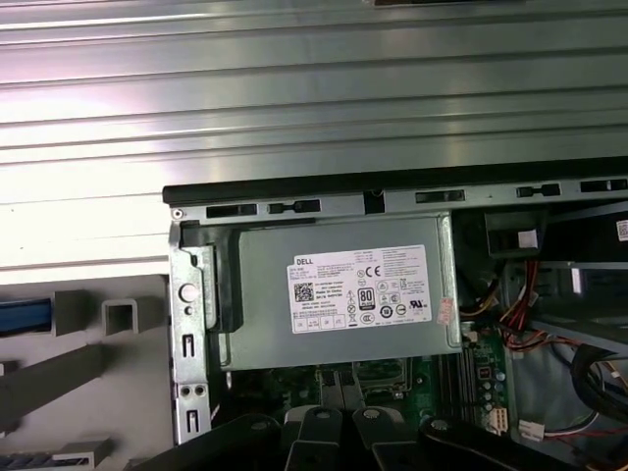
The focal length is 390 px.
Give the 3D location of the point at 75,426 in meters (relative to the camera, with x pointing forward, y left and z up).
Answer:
(0.354, 0.221, -0.171)

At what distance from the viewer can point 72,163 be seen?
37.5 centimetres

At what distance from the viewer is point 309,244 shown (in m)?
0.21

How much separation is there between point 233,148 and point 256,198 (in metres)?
0.19

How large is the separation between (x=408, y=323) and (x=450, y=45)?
310mm

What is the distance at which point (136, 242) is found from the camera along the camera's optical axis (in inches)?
14.64

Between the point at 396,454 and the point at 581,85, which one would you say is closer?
the point at 396,454

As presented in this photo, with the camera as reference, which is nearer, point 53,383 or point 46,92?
point 53,383

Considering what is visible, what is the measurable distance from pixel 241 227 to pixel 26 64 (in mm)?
341

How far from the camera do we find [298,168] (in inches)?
14.89

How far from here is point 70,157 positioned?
375 mm

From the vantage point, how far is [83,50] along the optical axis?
381 mm

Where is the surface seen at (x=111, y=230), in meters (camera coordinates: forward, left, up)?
(0.372, 0.195, 0.010)

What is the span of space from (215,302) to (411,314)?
10.6 centimetres

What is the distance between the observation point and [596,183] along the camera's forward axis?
211mm

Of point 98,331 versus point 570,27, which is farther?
point 570,27

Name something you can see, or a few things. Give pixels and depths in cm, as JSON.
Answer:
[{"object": "disk", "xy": [20, 314], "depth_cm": 29.2}, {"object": "grey fixture", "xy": [99, 364], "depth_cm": 35.5}]

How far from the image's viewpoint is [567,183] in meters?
0.21
